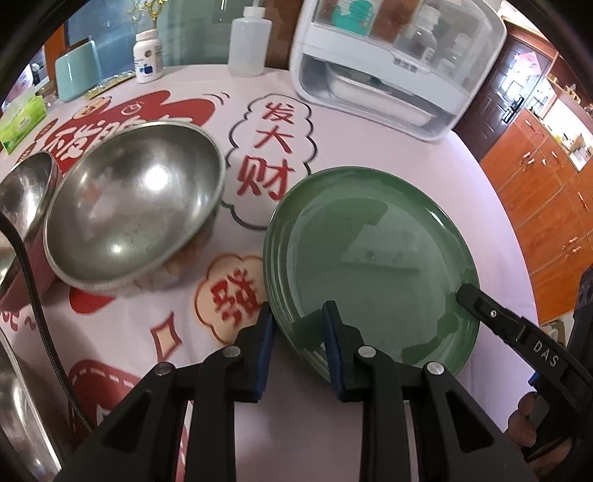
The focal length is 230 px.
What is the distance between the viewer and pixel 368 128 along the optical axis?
10.23 inches

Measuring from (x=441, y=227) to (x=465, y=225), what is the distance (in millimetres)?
80

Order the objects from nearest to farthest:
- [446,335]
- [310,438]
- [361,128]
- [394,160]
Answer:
[310,438] < [446,335] < [394,160] < [361,128]

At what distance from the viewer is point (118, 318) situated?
0.348 ft

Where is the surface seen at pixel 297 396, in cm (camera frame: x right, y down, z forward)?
(0.2, 8.2, 11.1)

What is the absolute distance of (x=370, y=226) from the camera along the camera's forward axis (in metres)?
0.169

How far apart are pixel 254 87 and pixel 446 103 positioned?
0.884 ft

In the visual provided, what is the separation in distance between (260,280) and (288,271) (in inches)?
0.74

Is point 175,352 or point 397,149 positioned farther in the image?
point 397,149

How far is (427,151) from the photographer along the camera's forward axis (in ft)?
0.900

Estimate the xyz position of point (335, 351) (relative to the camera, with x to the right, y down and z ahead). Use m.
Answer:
(0.015, 0.038, 0.081)

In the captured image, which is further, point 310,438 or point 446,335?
point 446,335

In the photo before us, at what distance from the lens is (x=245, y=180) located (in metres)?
0.174

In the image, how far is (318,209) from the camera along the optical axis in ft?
0.539

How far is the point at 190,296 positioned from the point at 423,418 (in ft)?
0.432

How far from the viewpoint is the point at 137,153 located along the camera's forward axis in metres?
0.107

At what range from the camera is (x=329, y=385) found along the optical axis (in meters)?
0.117

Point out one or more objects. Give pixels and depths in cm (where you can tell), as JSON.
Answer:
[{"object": "pink printed tablecloth", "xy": [371, 148], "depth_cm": 23.6}, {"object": "teal container", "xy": [77, 74]}, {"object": "squeeze bottle", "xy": [248, 37]}, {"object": "pill bottle", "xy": [148, 56]}, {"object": "green tissue pack", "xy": [22, 122]}, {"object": "white plastic storage box", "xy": [389, 70], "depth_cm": 18.3}]
